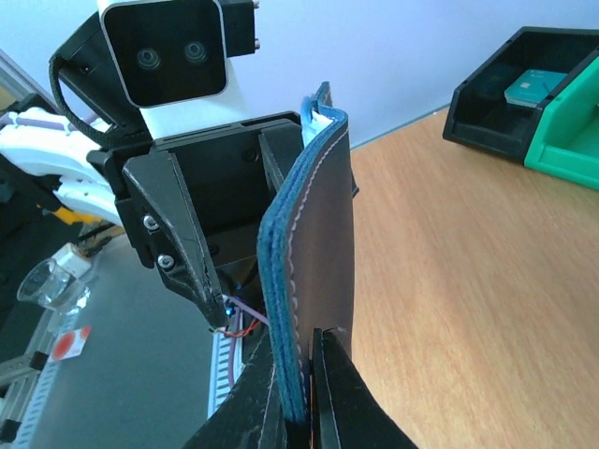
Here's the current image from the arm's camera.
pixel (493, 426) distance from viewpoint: 31.5 cm
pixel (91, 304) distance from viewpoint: 71.4 cm
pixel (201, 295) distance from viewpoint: 11.5 cm
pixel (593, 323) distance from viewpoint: 32.6 cm
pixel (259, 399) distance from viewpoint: 6.1 cm
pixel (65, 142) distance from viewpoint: 33.9 cm
